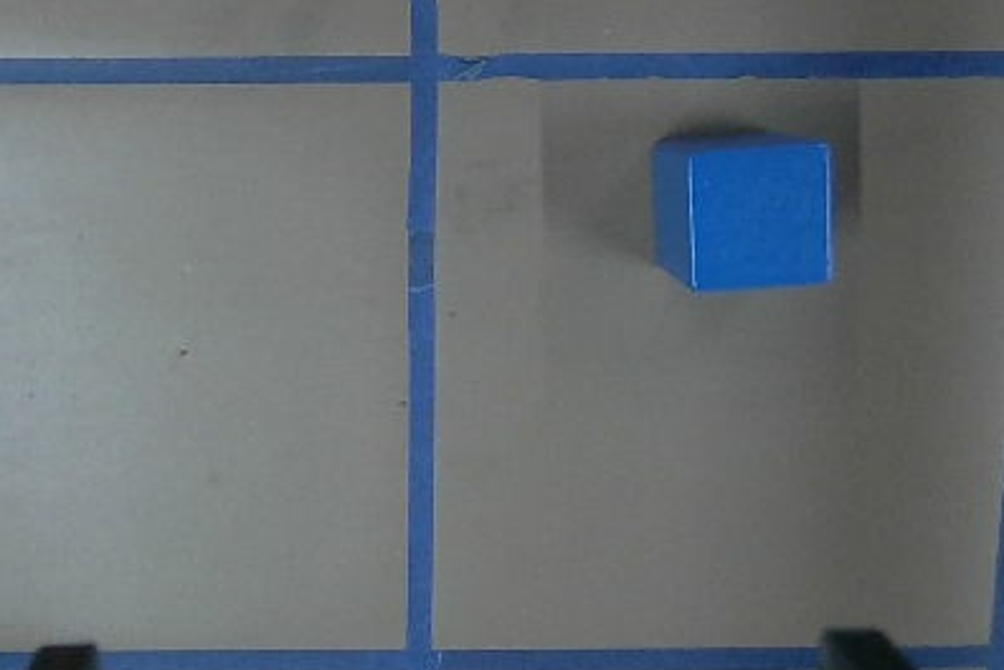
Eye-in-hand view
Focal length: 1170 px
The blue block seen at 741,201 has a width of 2.5 inches.
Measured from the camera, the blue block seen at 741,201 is 15.8 inches away.
